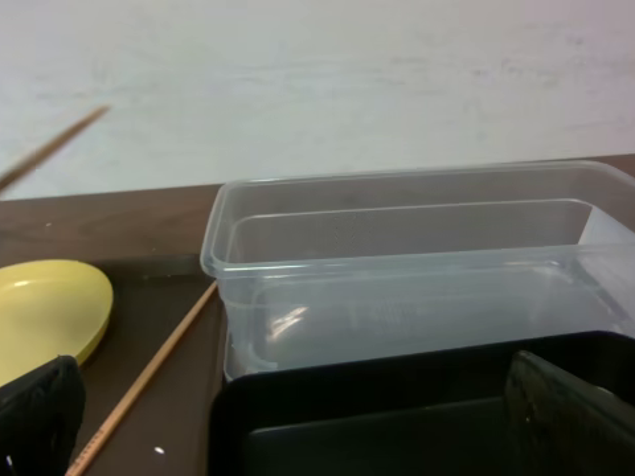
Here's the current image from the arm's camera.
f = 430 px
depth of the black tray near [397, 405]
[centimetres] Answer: Looks like 27.7 cm.
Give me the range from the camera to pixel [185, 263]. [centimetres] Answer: The depth is 42.5 cm.
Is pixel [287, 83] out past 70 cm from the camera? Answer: No.
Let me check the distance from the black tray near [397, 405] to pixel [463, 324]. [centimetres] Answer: They're about 7.0 cm apart.
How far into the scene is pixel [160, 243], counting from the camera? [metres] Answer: Estimated at 0.466 m.
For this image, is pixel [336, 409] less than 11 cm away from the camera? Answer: No.
